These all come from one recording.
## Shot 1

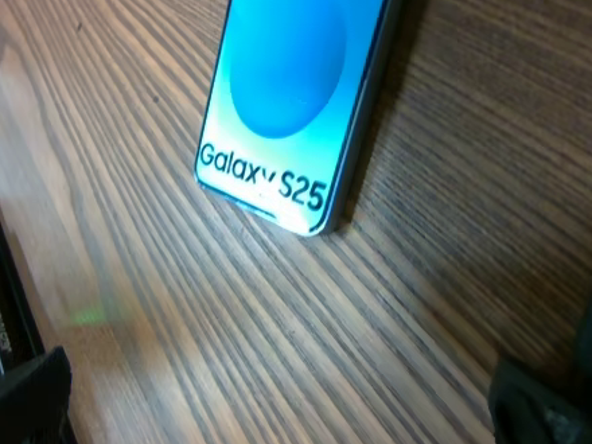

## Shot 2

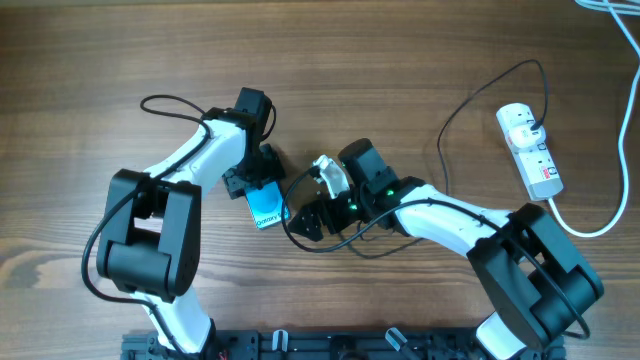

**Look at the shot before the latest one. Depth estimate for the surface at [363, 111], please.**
12.5 centimeters

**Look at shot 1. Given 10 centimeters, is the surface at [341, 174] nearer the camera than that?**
no

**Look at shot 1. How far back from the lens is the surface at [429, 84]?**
11.7 centimeters

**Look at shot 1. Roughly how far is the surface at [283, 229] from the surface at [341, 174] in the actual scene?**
3.3 centimeters

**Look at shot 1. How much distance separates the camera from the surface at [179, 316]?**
18.7 centimeters

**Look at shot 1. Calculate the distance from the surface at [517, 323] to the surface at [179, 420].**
14.4 centimeters

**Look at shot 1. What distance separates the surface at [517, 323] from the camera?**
10.3 centimeters

